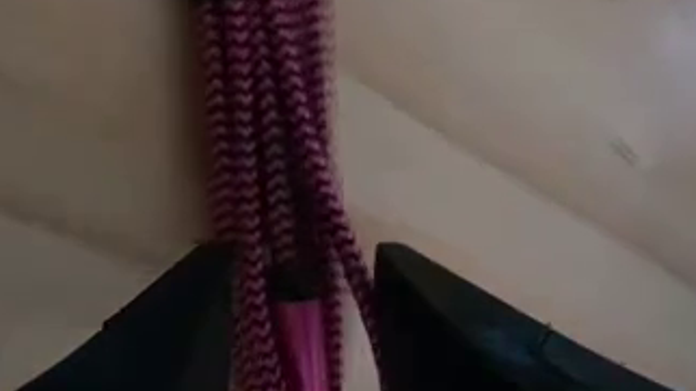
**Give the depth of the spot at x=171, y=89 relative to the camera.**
approximately 4.5 inches

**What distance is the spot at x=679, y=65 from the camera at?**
approximately 8.5 inches

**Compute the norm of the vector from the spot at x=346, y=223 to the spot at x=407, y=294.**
approximately 1.3 inches

